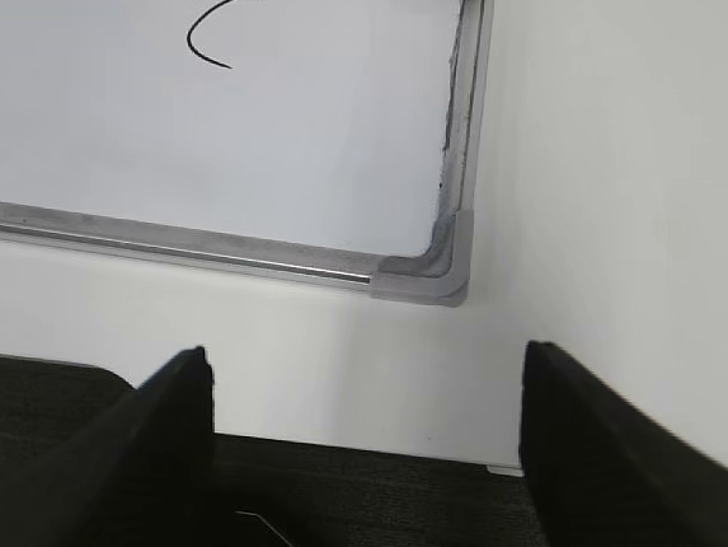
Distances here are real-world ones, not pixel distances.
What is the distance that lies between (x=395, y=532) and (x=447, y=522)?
78 millimetres

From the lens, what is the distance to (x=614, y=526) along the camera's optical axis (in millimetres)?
79

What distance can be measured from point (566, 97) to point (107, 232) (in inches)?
10.13

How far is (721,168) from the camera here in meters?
0.330

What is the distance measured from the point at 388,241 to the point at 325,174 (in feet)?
0.165

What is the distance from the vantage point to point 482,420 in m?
0.296

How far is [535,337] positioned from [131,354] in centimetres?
20.0

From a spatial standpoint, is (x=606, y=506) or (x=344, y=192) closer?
(x=606, y=506)

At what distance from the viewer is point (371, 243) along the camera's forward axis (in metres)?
0.317

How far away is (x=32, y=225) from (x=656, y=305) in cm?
31.8

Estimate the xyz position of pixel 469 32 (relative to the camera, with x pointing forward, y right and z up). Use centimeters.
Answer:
(35.0, 6.0, 13.6)

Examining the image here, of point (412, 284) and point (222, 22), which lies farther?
point (222, 22)

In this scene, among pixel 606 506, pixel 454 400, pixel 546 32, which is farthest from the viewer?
pixel 546 32

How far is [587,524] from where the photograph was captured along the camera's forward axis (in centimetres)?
8.9

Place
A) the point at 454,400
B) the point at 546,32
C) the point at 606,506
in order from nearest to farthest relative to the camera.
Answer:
the point at 606,506, the point at 454,400, the point at 546,32

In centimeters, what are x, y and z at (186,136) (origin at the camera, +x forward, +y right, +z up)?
(34.0, -9.7, 7.4)

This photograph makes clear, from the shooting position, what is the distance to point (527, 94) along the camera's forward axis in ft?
1.143

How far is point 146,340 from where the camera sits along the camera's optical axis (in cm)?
31.4

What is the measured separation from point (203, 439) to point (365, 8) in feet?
1.012

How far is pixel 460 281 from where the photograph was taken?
11.81 inches

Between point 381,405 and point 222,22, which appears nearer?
point 381,405

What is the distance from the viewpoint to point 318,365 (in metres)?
0.307

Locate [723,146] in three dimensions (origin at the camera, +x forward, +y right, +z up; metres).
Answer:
(0.334, 0.193, 0.068)
